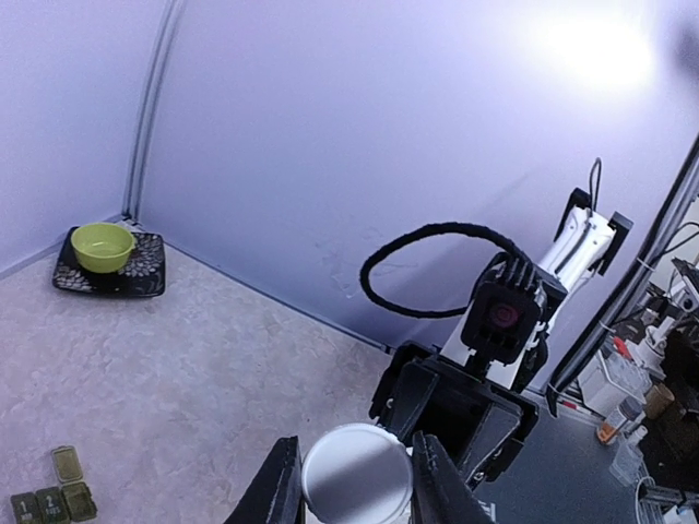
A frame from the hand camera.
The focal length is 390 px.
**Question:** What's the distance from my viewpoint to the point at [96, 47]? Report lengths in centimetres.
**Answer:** 48.3 cm

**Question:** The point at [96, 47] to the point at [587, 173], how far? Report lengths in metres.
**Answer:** 0.866 m

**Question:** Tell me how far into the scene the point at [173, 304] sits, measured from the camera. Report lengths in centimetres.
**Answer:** 58.7 cm

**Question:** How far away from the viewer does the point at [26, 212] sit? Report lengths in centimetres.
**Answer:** 49.5 cm

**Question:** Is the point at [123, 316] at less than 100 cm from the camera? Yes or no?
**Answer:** yes

